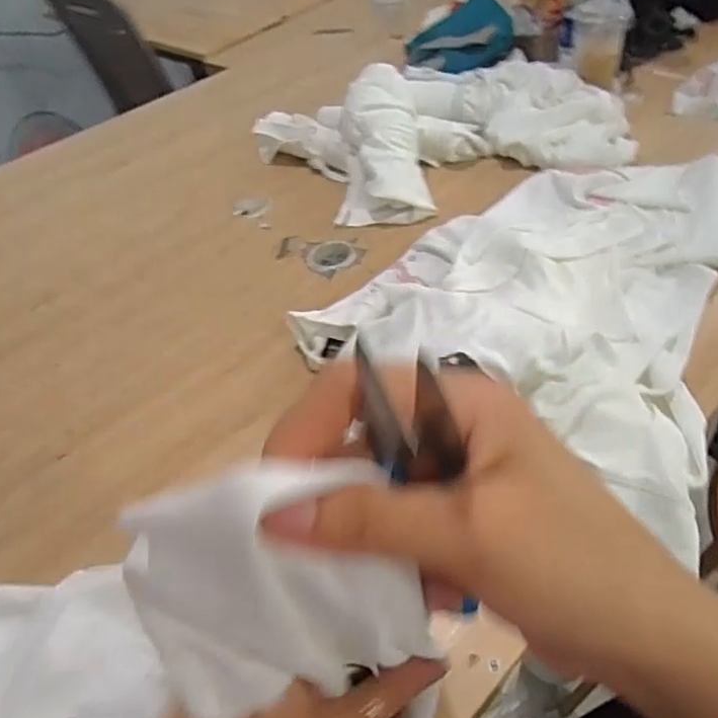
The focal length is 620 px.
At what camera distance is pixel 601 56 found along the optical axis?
104.7 cm

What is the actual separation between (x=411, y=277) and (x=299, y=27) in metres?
1.04

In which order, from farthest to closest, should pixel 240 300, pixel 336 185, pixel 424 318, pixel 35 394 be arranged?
1. pixel 336 185
2. pixel 240 300
3. pixel 35 394
4. pixel 424 318

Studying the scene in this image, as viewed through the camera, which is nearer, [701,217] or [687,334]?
[687,334]

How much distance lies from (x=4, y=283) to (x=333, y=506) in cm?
91.5

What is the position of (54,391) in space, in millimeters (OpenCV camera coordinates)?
(-339, 36, 735)

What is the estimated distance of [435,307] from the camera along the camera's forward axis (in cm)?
61.2

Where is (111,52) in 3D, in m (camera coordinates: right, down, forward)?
(-0.662, -0.830, 1.734)

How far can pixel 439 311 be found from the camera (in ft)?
2.00

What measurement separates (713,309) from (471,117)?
50.5 centimetres

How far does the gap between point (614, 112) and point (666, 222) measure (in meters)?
0.25

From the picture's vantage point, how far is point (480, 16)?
1.08 m

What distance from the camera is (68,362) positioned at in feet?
2.52

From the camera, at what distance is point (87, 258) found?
933mm

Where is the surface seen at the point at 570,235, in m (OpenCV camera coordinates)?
(0.264, -0.154, 0.750)

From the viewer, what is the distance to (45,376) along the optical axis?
75.5cm

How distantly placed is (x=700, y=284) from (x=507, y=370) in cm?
31.4

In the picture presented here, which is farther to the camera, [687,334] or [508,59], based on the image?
[508,59]

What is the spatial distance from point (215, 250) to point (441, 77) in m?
0.47

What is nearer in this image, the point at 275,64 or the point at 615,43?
the point at 615,43

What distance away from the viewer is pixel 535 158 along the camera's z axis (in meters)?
0.88

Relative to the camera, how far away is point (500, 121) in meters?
0.92

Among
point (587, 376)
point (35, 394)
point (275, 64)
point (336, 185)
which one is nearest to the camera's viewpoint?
point (587, 376)
